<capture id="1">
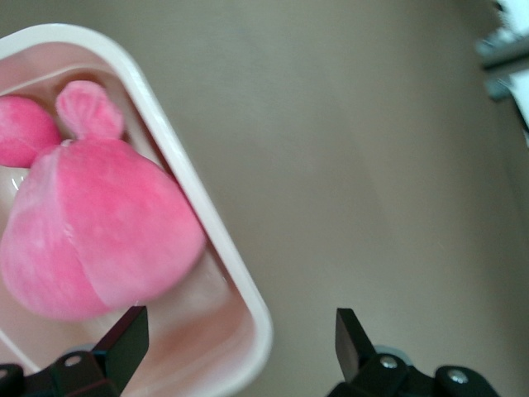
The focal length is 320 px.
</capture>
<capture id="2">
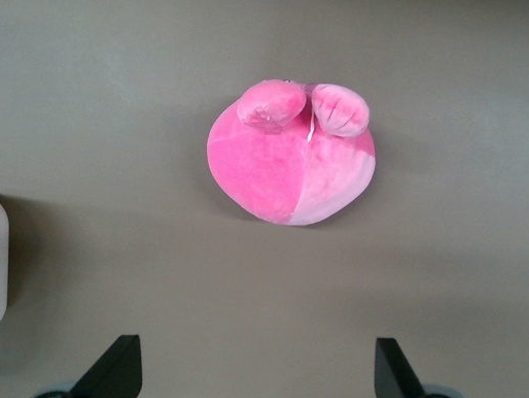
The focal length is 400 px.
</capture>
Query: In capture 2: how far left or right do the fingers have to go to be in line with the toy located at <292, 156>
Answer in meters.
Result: right by 0.017 meters
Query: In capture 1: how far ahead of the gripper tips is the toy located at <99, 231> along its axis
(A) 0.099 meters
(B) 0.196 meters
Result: A
